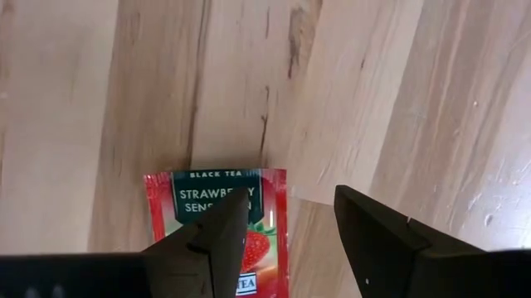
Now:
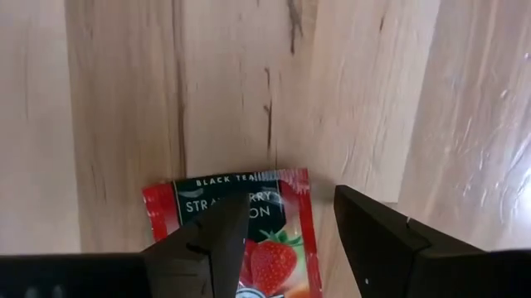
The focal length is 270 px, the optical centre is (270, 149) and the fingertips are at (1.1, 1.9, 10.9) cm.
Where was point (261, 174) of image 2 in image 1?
[248, 171]
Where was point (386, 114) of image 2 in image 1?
[359, 137]
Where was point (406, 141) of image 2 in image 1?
[375, 161]
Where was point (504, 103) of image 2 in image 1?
[456, 140]
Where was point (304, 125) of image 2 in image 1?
[291, 136]
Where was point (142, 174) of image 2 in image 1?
[153, 159]
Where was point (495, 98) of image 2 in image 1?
[449, 135]
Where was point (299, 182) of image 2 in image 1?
[278, 181]
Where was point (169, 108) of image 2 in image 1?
[185, 107]
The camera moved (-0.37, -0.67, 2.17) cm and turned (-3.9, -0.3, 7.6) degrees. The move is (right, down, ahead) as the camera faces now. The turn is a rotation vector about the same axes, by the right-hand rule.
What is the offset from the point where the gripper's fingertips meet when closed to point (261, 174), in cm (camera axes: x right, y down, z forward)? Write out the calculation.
Same point in image 1: (248, 171)
Lens distortion: small
With the camera's turn undone = (248, 171) rotated by (3.9, 0.3, -7.6) degrees = (251, 155)
Shift in y = 155 - 174 = -19 px
Pixels from centre = 155 - 149 = 6 px
Depth = (focal length * move down - pixels from centre * move ahead) / shift = (270 * (-0.67) - 6 * 2.17) / (-19) = (-180.9 - 13.02) / (-19) = -193.92 / (-19) = 10.2 cm
Right of the camera = (x - centre x) * depth / focal length = (261 - 270) * 10.2 / 270 = -0.3 cm
Down from the camera = (y - centre y) * depth / focal length = (174 - 149) * 10.2 / 270 = 0.9 cm
Offset = (right, down, depth) - fingertips = (-0.3, 0.9, 10.2) - (1.1, 1.9, 10.9) = (-1.4, -1.0, -0.7) cm
Would closing now pinch that exact spot? maybe
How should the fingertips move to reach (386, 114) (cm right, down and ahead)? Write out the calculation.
Same point in image 1: (359, 137)
Lens distortion: small
With the camera's turn undone = (359, 137) rotated by (3.9, 0.3, -7.6) degrees = (358, 107)
Shift in x = 358 - 386 = -28 px
Pixels from centre = 358 - 270 = 88 px
Depth = (focal length * move right - pixels from centre * move ahead) / shift = (270 * (-0.37) - 88 * 2.17) / (-28) = (-99.9 - 190.96) / (-28) = -290.86 / (-28) = 10.4 cm
Right of the camera = (x - centre x) * depth / focal length = (386 - 270) * 10.4 / 270 = 4.5 cm
Down from the camera = (y - centre y) * depth / focal length = (114 - 149) * 10.4 / 270 = -1.3 cm
Offset = (right, down, depth) - fingertips = (4.5, -1.3, 10.4) - (1.1, 1.9, 10.9) = (3.4, -3.2, -0.5) cm
Would closing now pinch that exact spot? no
